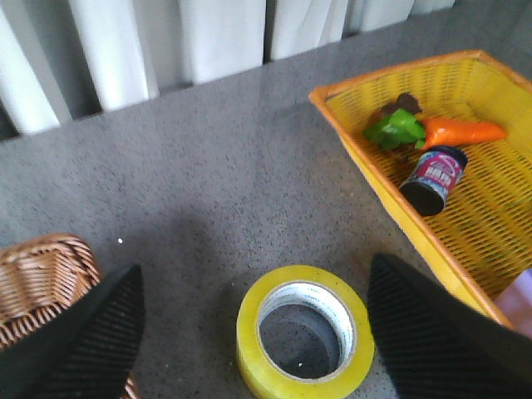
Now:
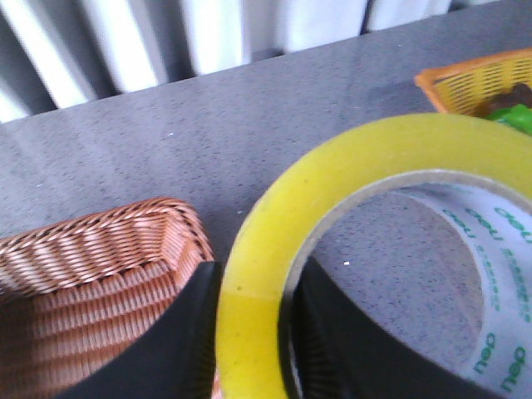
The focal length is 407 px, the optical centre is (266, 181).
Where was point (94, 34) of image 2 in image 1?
out of view
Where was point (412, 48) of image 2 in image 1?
[312, 72]
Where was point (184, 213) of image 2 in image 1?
[75, 247]
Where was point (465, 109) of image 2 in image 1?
[358, 121]
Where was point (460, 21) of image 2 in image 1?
[353, 46]
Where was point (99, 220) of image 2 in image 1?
out of view
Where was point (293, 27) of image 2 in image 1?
[197, 59]
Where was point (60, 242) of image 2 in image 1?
out of view
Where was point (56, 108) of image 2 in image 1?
out of view
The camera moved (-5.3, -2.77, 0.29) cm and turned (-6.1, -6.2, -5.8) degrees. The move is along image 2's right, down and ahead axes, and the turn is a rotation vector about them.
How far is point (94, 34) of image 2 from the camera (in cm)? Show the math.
In image 1: out of view, so can't triangulate
Depth by eye ≈ 47.6 cm
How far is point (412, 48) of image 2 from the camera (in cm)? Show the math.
In image 1: (312, 72)
Lens distortion: small
Without the rotation = (312, 72) rotated by (6.1, 6.2, 5.8) degrees = (374, 29)
Parallax in x = 374 - 412 = -38 px
Pixels from centre = 374 - 266 = 108 px
Depth = (focal length * move right - pixels from centre * move ahead) / parallax = (407 * (-5.3) - 108 * 0.29) / (-38) = (-2157.1 - 31.32) / (-38) = -2188.42 / (-38) = 57.6 cm
